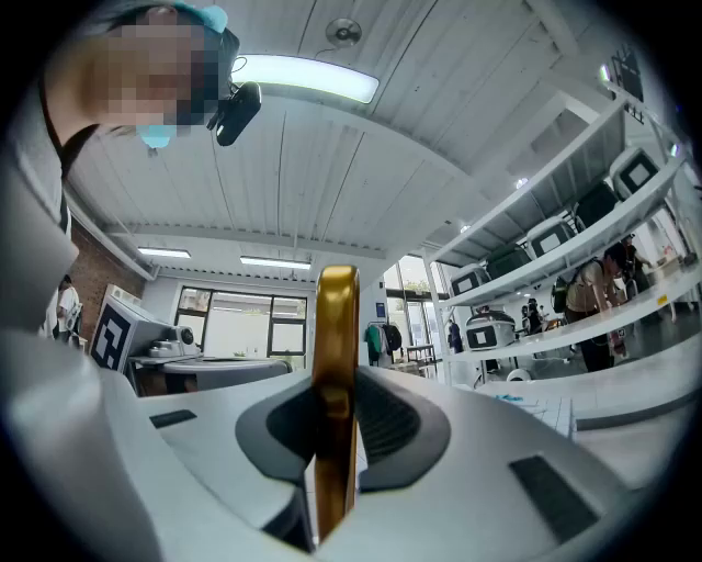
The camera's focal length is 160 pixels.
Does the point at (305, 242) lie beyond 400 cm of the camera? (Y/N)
N
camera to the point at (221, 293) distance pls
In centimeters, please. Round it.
358
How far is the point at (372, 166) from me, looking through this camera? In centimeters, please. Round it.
152
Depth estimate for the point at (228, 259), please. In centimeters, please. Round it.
294
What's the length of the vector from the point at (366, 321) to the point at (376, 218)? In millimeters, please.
2660
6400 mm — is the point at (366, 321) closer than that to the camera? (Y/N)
Y
